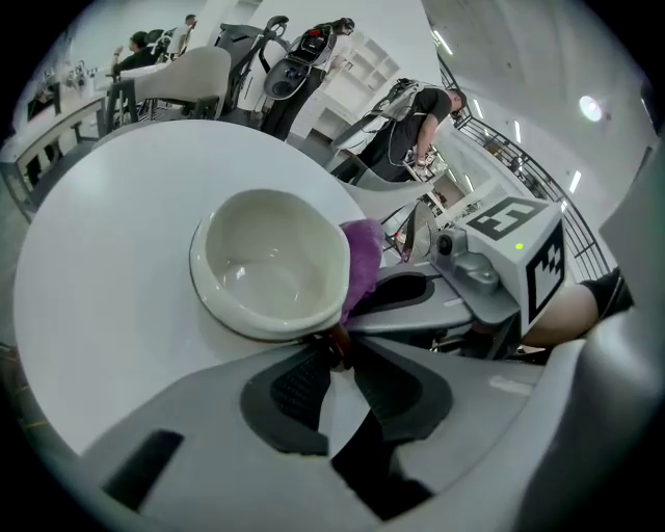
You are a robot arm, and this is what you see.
**Tell me the distance from the viewpoint to point (x=435, y=284).**
Approximately 10.5 cm.

**For the log: distance between point (x=250, y=365) and point (x=448, y=302)?**
Approximately 11.8 cm.

**For this image, determine the depth of point (x=448, y=302).**
Approximately 8.6 cm.

**which one is more distant point (x=242, y=154) or point (x=387, y=311)**
Point (x=242, y=154).

**Point (x=250, y=365) is how far from the camera?**
Approximately 6.3 cm.

